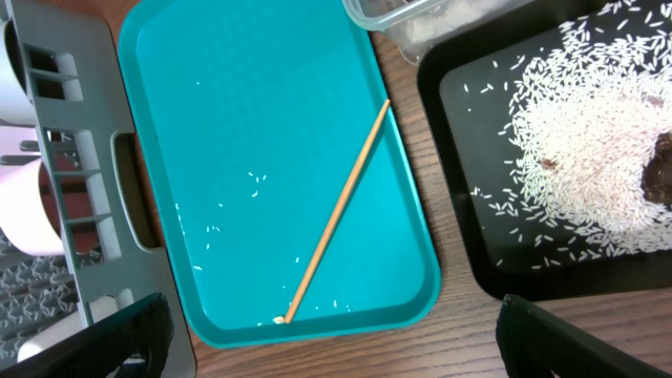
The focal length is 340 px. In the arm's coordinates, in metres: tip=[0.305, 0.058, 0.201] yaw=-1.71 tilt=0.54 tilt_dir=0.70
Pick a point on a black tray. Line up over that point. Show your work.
Black tray: at (635, 272)
Where the gripper would land: (435, 212)
Error right in the picture ~ 0.130 m
Error up in the picture ~ -0.029 m
Picture right, in the arm's axes = (cos(yaw), sin(yaw)) = (cos(-1.71), sin(-1.71)) = (-0.139, -0.990)
Picture up, in the arm's axes = (-sin(yaw), cos(yaw)) = (0.990, -0.139)
Move = error right * picture right + error up * picture up = 0.130 * (-0.139, -0.990) + (-0.029) * (0.990, -0.139) = (-0.047, -0.125) m
New position = tip + move = (0.305, 0.058) + (-0.047, -0.125) = (0.258, -0.067) m
Distance to move = sqrt((-0.047)**2 + (-0.125)**2) = 0.134 m
Lined up before the move (within 0.02 m)? 0.134 >= 0.02, so no
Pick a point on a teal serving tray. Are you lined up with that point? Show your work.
Teal serving tray: at (255, 88)
Where the gripper would land: (435, 212)
Error right in the picture ~ -0.184 m
Error up in the picture ~ 0.116 m
Picture right, in the arm's axes = (cos(yaw), sin(yaw)) = (cos(-1.71), sin(-1.71)) = (-0.139, -0.990)
Picture up, in the arm's axes = (-sin(yaw), cos(yaw)) = (0.990, -0.139)
Move = error right * picture right + error up * picture up = -0.184 * (-0.139, -0.990) + 0.116 * (0.990, -0.139) = (0.140, 0.166) m
New position = tip + move = (0.305, 0.058) + (0.140, 0.166) = (0.445, 0.224) m
Distance to move = sqrt(0.140**2 + 0.166**2) = 0.217 m
Lined up (within 0.02 m)? 0.217 >= 0.02, so no
